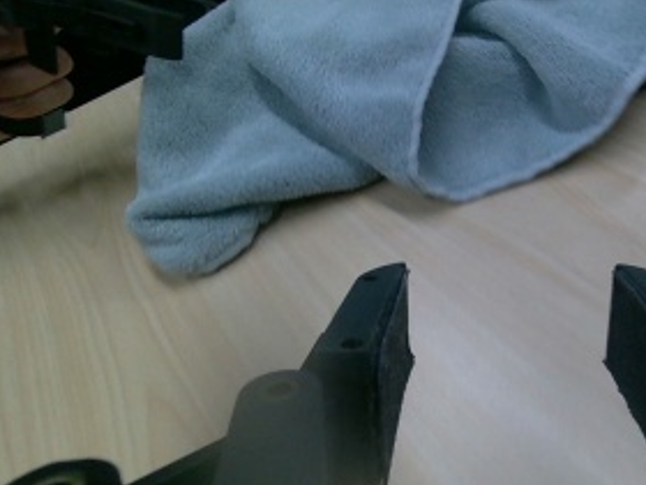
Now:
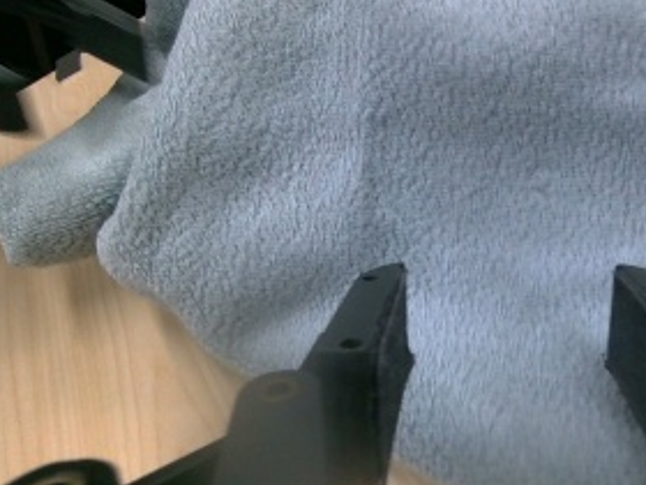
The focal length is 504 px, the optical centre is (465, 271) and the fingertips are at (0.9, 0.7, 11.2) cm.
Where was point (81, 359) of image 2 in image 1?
[70, 363]
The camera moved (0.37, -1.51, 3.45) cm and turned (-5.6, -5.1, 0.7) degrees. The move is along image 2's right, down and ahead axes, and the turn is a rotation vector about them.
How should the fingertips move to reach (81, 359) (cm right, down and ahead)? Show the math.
Match in image 1: (70, 363)
Lens distortion: small
Corrected for the turn = (70, 363) rotated by (5.6, 5.1, -0.7) degrees = (143, 313)
Parallax in x = 143 - 81 = 62 px
Pixels from centre = 143 - 465 = -322 px
Depth = (focal length * move right - pixels from centre * move ahead) / parallax = (504 * 0.37 - (-322) * 3.45) / 62 = (186.48 - (-1110.9)) / 62 = 1297.38 / 62 = 20.9 cm
Right of the camera ~ -16.1 cm
Down from the camera ~ 3.7 cm
From the fingertips = (right, down, depth) - fingertips = (-16.1, 3.7, 20.9) - (0.9, 0.7, 11.2) = (-17.0, 3.0, 9.7) cm
Between the fingers? no
